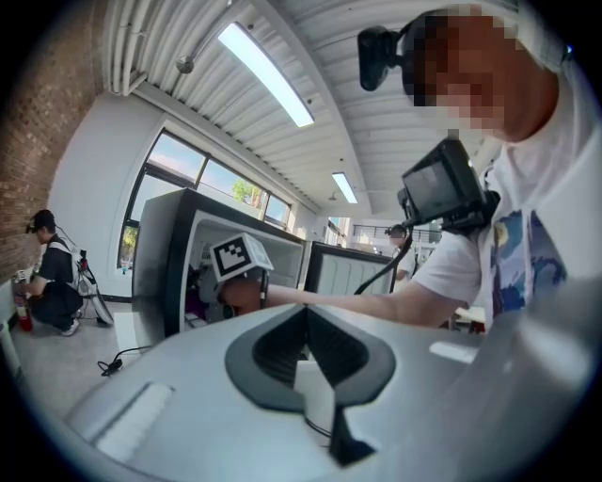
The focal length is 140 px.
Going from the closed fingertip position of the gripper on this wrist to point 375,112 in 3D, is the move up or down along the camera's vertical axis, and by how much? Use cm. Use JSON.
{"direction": "up", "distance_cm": 139.7}

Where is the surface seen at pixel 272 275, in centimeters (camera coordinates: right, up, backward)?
(-10.3, -13.6, -46.8)

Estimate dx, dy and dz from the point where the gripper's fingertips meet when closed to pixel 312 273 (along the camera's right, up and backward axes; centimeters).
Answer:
(2.5, -6.5, -32.5)

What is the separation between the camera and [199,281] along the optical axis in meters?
0.190

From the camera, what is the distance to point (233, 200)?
2.649 meters

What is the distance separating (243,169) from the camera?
98.99 inches

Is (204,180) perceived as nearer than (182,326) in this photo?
No

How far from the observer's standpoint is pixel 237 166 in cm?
239.1

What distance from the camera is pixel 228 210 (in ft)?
0.598

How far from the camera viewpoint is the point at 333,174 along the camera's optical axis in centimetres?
205.1

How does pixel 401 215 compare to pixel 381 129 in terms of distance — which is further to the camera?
pixel 401 215

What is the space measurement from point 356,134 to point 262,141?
4.772 feet

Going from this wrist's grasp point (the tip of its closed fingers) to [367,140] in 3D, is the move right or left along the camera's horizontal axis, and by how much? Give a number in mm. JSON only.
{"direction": "right", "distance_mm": 863}

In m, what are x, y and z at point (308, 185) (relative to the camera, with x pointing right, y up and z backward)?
(0.140, 1.235, -3.381)

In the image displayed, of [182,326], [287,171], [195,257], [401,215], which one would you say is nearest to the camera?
[182,326]

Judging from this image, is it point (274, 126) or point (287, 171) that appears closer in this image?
point (274, 126)

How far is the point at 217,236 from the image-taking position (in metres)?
0.373

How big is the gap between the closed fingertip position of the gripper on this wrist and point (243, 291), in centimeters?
13.0

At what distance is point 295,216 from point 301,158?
1.724 metres

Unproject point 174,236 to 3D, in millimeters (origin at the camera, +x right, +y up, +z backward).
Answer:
(-141, -1, -125)

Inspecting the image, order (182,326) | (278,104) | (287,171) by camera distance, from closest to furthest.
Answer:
(182,326) → (278,104) → (287,171)

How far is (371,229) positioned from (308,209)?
6.333 feet

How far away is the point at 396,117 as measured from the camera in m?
1.108

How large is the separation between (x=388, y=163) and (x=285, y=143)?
1675 mm

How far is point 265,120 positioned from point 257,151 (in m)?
0.801

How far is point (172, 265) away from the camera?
125 millimetres

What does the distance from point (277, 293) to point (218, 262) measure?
0.328 ft
